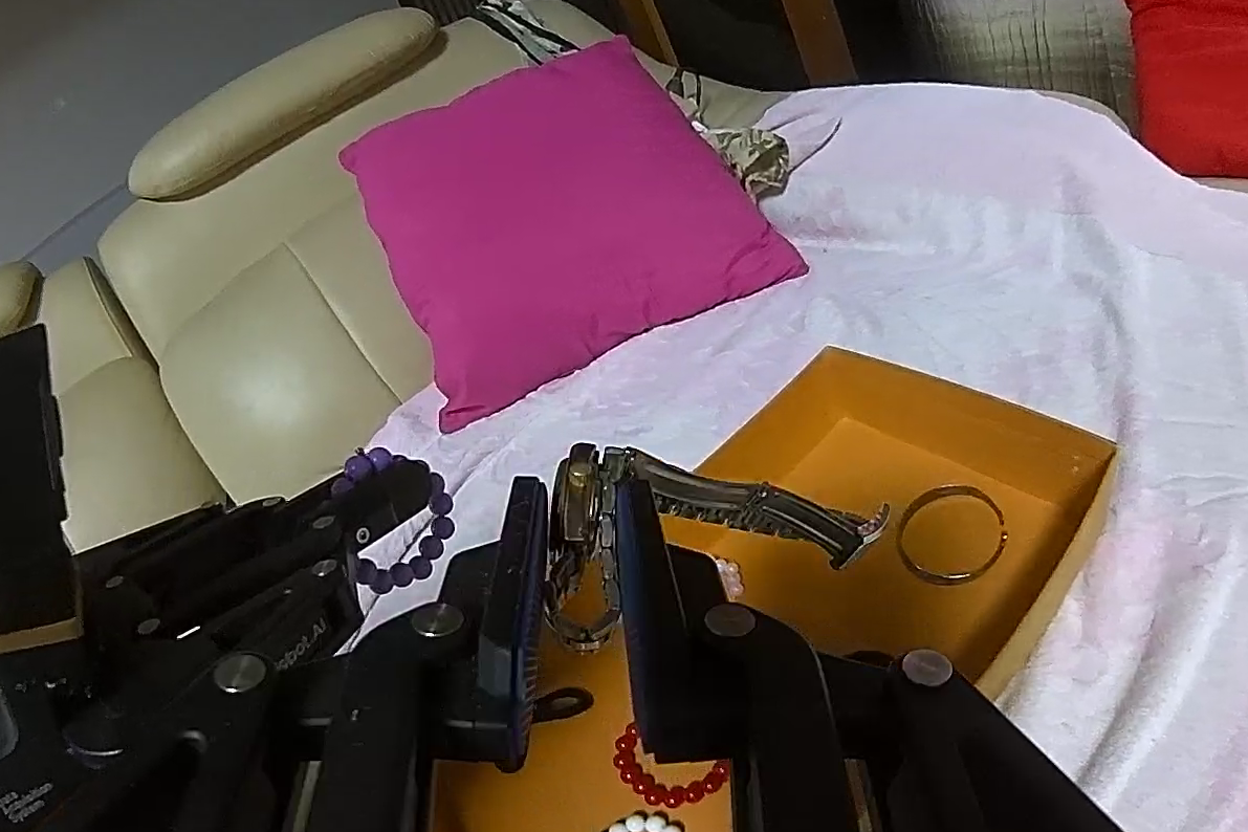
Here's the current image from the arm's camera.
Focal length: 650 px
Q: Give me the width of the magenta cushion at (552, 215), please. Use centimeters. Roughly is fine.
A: Approximately 36 centimeters
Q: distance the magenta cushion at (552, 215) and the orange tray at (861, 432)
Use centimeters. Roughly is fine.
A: Approximately 37 centimeters
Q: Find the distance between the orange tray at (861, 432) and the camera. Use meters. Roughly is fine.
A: Approximately 0.39 meters
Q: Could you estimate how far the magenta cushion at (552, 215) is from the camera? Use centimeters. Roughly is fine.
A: Approximately 63 centimeters
